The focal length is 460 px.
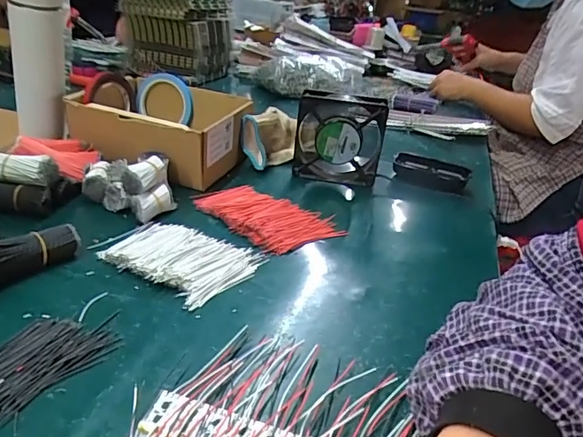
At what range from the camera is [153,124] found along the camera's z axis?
57.2 cm

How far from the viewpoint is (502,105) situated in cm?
110.9

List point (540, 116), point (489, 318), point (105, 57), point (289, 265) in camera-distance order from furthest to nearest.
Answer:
point (105, 57) → point (540, 116) → point (289, 265) → point (489, 318)

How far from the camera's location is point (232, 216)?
0.53 meters

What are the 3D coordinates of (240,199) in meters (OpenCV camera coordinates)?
(-0.063, -0.024, 0.574)

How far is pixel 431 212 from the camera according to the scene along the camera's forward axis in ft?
2.01

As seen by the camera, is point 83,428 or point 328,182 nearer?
point 83,428

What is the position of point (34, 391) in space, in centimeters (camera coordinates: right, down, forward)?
(-17.3, 11.6, 30.5)

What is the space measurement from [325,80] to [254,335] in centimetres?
82.9

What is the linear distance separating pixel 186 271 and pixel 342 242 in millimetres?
185

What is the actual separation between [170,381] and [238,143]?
1.314 ft

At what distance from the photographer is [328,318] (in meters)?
0.41

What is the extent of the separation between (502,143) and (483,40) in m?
0.28

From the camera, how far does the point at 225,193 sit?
0.59 meters

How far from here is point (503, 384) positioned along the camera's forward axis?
25.8cm

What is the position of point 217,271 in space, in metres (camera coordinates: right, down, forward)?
(-0.072, 0.051, 0.444)

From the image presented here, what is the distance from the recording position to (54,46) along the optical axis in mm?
629

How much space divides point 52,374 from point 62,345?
30 millimetres

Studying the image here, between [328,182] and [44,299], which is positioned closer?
[44,299]

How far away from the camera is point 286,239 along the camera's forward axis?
51.0 cm

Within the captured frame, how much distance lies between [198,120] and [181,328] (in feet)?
1.65

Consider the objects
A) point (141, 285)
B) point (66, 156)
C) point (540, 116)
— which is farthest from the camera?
point (540, 116)

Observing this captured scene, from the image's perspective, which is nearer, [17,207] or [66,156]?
[17,207]
